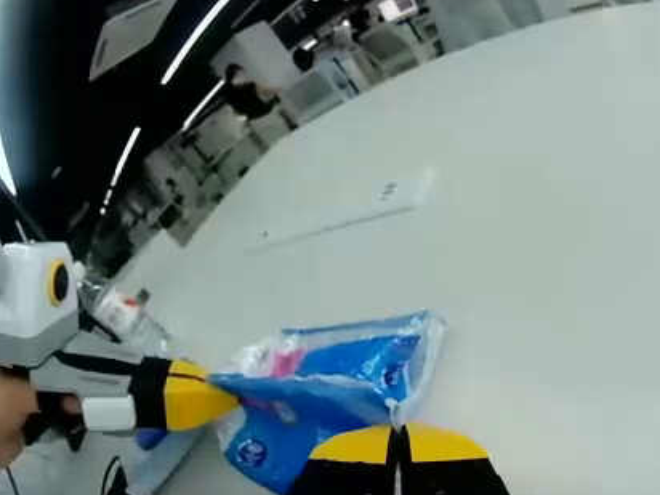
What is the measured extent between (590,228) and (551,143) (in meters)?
0.103

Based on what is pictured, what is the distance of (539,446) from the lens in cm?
9.1

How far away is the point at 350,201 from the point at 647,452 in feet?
1.076

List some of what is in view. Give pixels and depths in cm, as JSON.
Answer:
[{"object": "power strip", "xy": [350, 213], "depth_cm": 33.0}, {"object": "packet", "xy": [340, 366], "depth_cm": 16.3}]

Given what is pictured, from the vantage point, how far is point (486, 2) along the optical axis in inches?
37.50

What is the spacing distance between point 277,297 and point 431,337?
18.2 cm

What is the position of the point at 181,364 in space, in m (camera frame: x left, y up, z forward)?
(0.101, -0.074, 0.199)

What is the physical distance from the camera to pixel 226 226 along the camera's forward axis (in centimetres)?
66.6

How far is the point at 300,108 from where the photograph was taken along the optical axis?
2974mm

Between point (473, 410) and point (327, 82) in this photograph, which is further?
point (327, 82)

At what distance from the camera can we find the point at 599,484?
64 millimetres

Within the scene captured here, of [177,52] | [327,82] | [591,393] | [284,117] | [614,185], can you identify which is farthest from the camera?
[177,52]

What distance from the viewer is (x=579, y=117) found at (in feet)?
0.683

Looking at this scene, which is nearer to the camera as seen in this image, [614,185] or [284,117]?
[614,185]

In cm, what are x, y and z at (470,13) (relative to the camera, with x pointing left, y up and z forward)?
(-49.8, 94.7, 102.2)

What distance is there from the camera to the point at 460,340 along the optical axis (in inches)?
5.93

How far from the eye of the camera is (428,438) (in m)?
0.084

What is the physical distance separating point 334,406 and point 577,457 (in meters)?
0.102
